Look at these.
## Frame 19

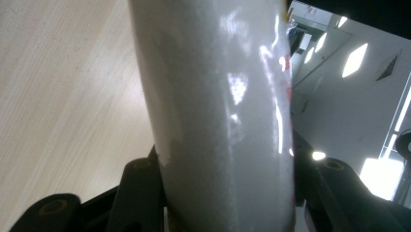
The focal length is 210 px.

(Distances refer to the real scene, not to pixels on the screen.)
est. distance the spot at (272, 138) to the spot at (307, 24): 365cm
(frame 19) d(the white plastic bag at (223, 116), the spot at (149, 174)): 3cm
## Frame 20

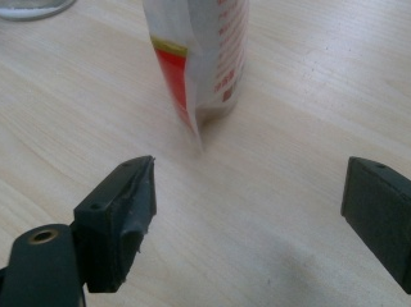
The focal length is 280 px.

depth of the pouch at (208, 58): 12cm
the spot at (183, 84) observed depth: 13cm
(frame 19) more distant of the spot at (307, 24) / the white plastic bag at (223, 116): The spot at (307, 24)
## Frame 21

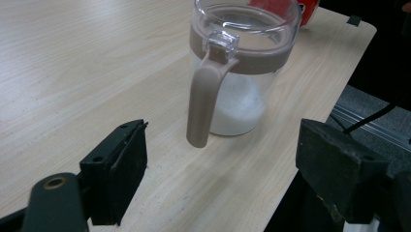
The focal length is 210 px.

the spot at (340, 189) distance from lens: 7cm
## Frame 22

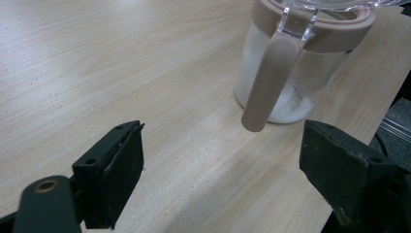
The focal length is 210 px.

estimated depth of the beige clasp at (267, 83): 12cm
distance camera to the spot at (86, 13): 29cm
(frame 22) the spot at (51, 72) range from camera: 21cm
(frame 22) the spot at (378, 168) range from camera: 6cm
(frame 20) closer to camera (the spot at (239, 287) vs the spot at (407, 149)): The spot at (239, 287)
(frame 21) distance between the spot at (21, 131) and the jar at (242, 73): 20cm
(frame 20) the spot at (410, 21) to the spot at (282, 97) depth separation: 5cm
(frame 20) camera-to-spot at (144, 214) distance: 9cm
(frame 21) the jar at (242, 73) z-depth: 14cm
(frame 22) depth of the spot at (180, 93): 21cm
